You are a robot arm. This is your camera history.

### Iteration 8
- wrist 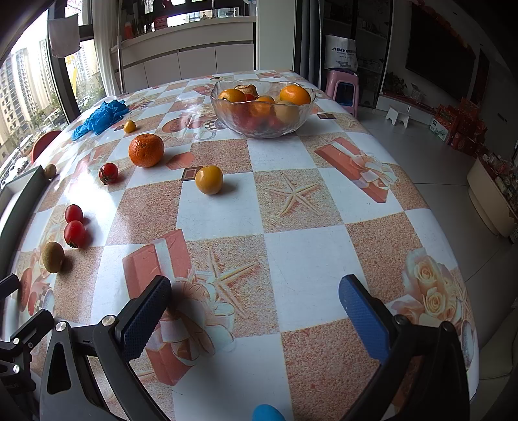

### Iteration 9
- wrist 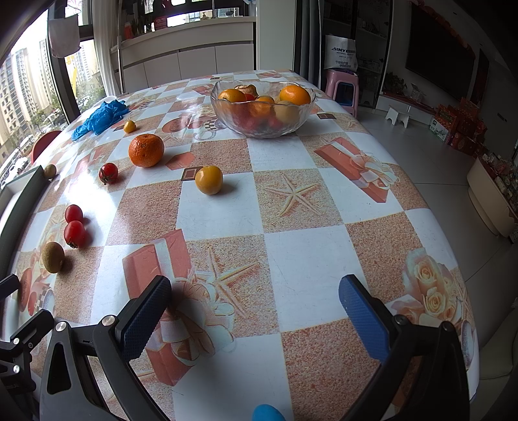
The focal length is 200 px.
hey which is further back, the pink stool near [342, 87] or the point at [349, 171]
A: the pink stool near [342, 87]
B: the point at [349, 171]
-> A: the pink stool near [342, 87]
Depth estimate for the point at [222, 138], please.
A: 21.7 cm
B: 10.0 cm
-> A: 21.7 cm
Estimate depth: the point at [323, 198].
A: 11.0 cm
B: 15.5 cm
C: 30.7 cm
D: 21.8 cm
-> B: 15.5 cm
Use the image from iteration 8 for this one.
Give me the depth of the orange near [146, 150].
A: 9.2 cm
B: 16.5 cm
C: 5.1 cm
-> B: 16.5 cm
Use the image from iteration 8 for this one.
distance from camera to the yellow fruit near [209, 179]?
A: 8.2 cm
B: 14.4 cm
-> B: 14.4 cm
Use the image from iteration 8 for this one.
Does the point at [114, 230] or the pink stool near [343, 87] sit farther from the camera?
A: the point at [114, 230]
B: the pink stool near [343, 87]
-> B: the pink stool near [343, 87]
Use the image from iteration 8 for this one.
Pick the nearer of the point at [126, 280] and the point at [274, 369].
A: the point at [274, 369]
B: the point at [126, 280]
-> A: the point at [274, 369]
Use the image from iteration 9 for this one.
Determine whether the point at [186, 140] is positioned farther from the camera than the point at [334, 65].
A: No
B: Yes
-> A: No
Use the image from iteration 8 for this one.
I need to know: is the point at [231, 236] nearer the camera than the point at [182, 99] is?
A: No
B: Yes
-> B: Yes
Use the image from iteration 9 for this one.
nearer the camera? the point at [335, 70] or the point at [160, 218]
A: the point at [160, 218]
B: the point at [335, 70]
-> A: the point at [160, 218]
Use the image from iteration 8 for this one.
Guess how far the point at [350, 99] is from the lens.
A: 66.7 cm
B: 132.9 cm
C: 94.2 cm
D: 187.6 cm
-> B: 132.9 cm
